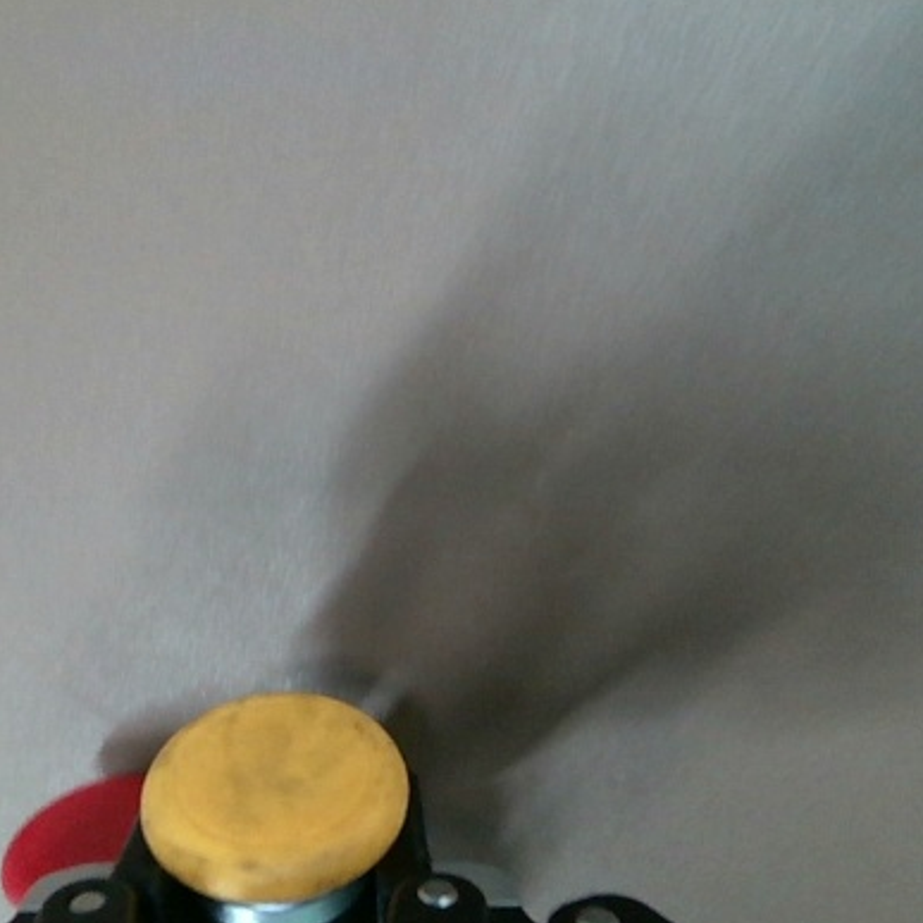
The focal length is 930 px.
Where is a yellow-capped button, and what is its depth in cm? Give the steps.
Pixel: (275, 802)
Opposite edges: (144, 798), (406, 798)
Size in pixels = 406 - 144 = 262 px
Actual size: about 3.6 cm
Distance = focal length * actual size / size in pixels = 930 * 3.6 / 262 = 12.8 cm
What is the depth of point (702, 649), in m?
0.157
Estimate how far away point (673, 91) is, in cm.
13.6
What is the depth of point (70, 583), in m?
0.194
